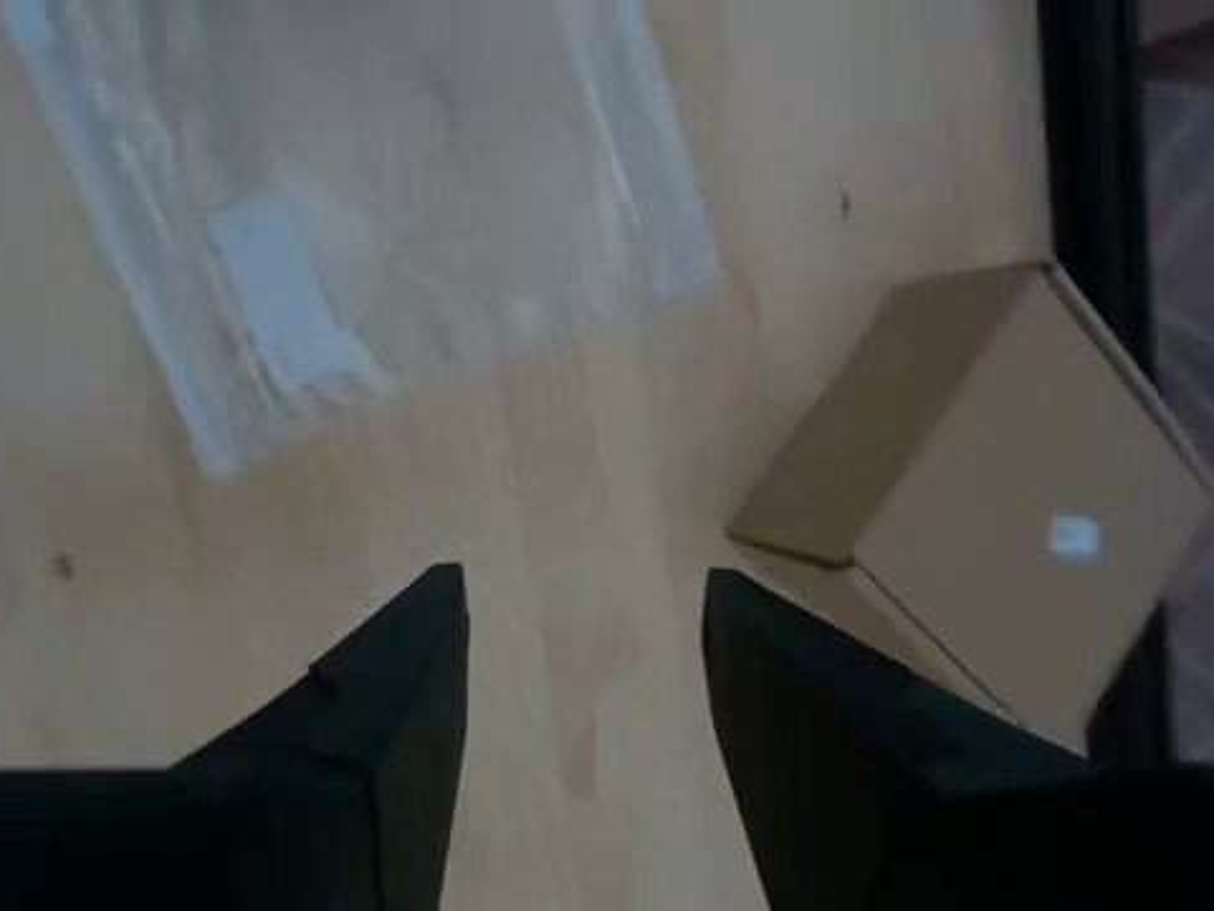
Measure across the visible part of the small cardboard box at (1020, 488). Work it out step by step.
Real span: about 11.7 cm
Opposite edges: (835, 381), (1170, 575)
Apparent span = sqrt((1170 - 835)^2 + (575 - 381)^2) = 387 px
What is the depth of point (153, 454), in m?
0.197
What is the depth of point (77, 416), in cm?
19.1
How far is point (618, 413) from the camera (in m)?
0.238
